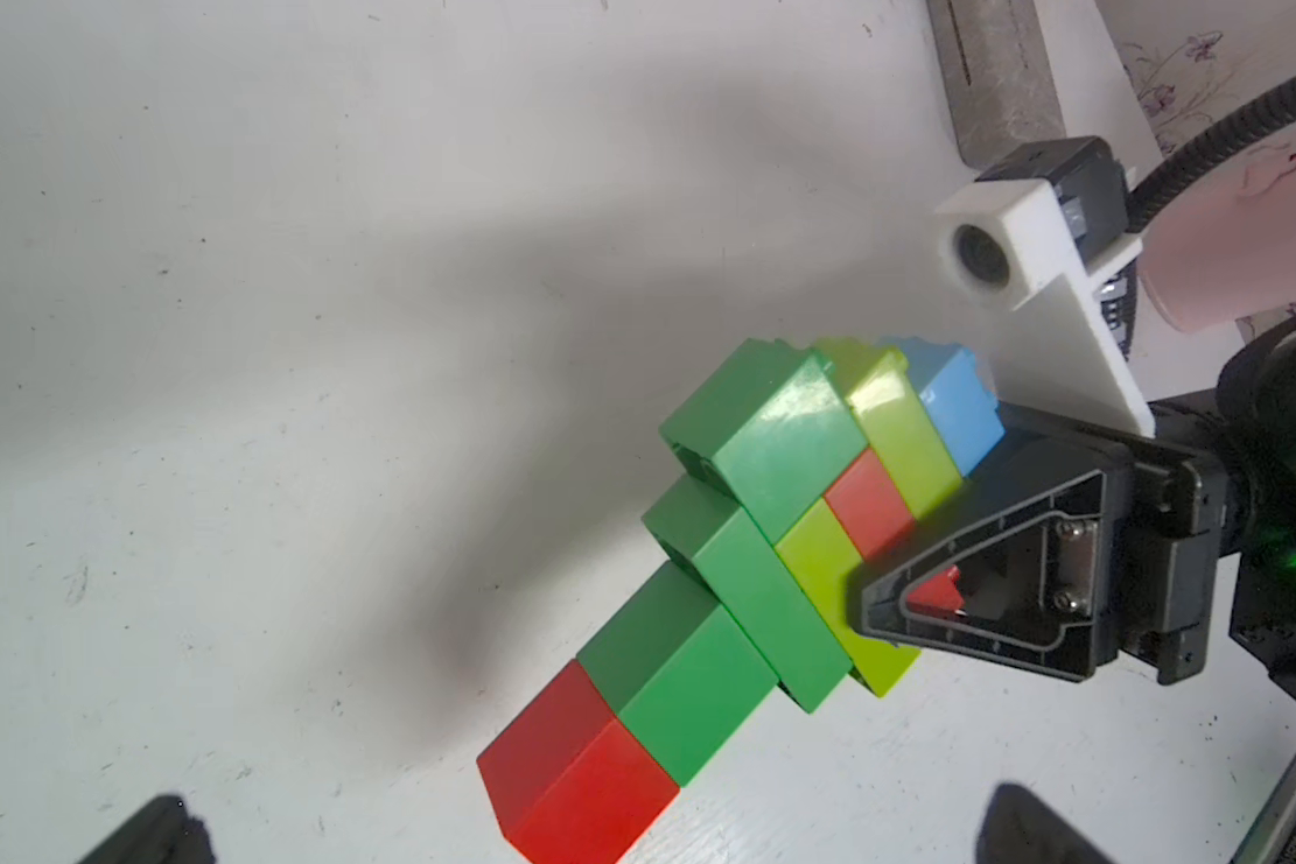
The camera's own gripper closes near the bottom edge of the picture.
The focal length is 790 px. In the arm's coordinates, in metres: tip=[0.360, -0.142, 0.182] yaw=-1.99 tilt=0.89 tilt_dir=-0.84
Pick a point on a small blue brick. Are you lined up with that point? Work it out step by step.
Small blue brick: at (945, 374)
Where the gripper would land, going straight down: (343, 732)
Gap right in the picture ≈ 0.143 m
Gap up in the picture ≈ 0.094 m
Picture right, in the arm's axes = (cos(yaw), sin(yaw)) = (cos(-1.99), sin(-1.99)) = (-0.407, -0.913)
Picture up, in the arm's axes = (-sin(yaw), cos(yaw)) = (0.913, -0.407)
Move = gap right × picture right + gap up × picture up = 0.143 × (-0.407, -0.913) + 0.094 × (0.913, -0.407) = (0.028, -0.169) m
Goal = tip + move = (0.360, -0.142) + (0.028, -0.169) = (0.388, -0.311) m
Distance to move = √(0.028² + (-0.169)²) = 0.171 m
Lined up (within 0.02 m)? 0.171 ≥ 0.02, so no
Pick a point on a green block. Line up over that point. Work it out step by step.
Green block: at (758, 433)
Where the gripper would land, going straight down: (343, 732)
Gap right in the picture ≈ 0.080 m
Gap up in the picture ≈ 0.072 m
Picture right, in the arm's axes = (cos(yaw), sin(yaw)) = (cos(-1.99), sin(-1.99)) = (-0.407, -0.913)
Picture up, in the arm's axes = (-sin(yaw), cos(yaw)) = (0.913, -0.407)
Move = gap right × picture right + gap up × picture up = 0.080 × (-0.407, -0.913) + 0.072 × (0.913, -0.407) = (0.033, -0.102) m
Goal = tip + move = (0.360, -0.142) + (0.033, -0.102) = (0.393, -0.244) m
Distance to move = √(0.033² + (-0.102)²) = 0.107 m
Lined up before the move (within 0.02 m)? 0.107 ≥ 0.02, so no
